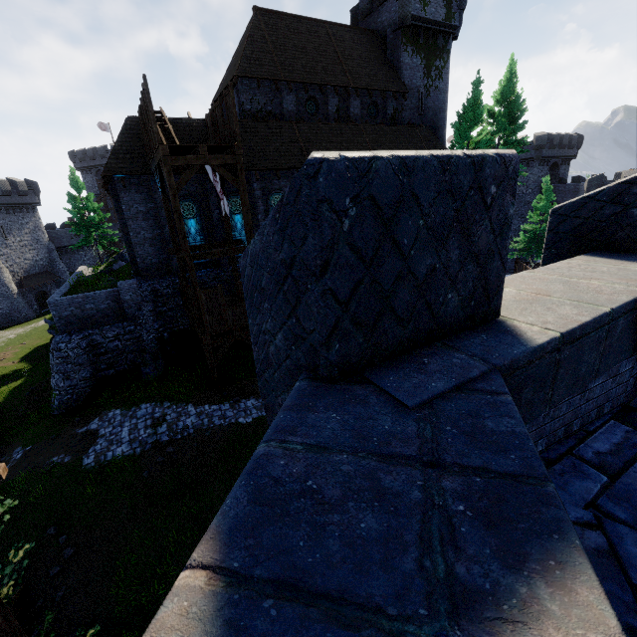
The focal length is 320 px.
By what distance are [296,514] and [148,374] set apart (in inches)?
748

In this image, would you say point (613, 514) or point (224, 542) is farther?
point (613, 514)

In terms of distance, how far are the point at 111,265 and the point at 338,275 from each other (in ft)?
111

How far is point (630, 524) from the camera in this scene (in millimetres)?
1818

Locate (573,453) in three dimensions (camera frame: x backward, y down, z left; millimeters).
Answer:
(-2344, 992, -1879)

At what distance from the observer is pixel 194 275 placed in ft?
46.7

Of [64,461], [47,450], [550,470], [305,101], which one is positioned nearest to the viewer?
[550,470]

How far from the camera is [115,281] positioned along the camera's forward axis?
21.9 meters

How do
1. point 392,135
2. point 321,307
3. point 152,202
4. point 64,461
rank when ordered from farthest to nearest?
point 392,135 > point 152,202 > point 64,461 > point 321,307

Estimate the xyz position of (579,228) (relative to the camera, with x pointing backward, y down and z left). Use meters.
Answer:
(-3.82, -1.08, -3.14)

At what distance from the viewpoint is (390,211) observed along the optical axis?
1421mm

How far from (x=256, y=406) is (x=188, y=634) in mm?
15316

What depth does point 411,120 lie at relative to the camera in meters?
29.5

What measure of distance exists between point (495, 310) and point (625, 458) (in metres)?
1.49

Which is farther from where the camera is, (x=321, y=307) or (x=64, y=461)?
(x=64, y=461)

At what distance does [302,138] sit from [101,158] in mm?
55514

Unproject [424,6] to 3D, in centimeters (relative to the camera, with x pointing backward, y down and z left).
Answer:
(-2639, -2585, -878)

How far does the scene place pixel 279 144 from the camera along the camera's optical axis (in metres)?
21.8

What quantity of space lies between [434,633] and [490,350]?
1321 mm

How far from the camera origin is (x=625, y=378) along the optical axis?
2604 millimetres

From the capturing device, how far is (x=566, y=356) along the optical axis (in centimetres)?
192

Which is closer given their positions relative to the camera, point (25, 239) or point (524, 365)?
point (524, 365)

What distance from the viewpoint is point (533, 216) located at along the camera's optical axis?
35.8m
